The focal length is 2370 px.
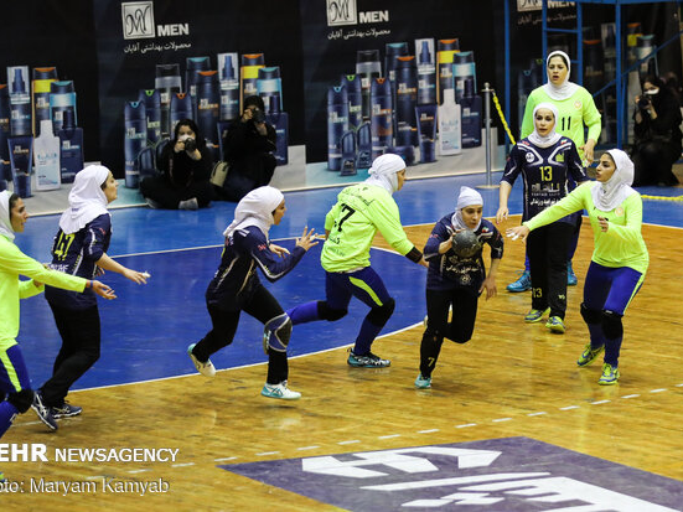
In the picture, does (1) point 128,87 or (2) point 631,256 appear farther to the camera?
(1) point 128,87

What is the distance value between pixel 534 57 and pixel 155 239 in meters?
11.0

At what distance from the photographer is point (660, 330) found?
2034 cm

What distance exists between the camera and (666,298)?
22.5m

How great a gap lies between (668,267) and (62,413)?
10.1 m

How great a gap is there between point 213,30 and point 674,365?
17.6 m

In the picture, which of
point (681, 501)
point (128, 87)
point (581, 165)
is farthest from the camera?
point (128, 87)

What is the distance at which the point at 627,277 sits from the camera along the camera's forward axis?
17.3 metres

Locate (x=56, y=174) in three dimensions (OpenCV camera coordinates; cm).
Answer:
(-407, -117, 3378)

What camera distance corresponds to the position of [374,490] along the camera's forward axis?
13449 millimetres

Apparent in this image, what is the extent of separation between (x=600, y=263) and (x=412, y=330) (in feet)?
12.2

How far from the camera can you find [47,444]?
15.4 meters

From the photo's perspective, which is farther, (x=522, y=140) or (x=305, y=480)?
(x=522, y=140)

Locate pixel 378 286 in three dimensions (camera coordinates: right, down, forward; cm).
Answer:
(29, 24, 1816)

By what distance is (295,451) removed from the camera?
14880mm

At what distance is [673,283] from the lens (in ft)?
77.4

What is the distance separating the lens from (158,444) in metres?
15.3

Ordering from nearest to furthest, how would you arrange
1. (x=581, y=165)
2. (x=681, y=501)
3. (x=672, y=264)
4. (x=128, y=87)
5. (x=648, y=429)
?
1. (x=681, y=501)
2. (x=648, y=429)
3. (x=581, y=165)
4. (x=672, y=264)
5. (x=128, y=87)

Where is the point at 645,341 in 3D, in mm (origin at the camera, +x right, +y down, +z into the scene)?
(2522, 710, 19679)

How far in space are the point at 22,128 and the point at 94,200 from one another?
1726 cm

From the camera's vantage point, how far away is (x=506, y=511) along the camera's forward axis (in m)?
12.7

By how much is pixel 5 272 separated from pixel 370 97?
22.9m

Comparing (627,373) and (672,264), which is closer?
(627,373)
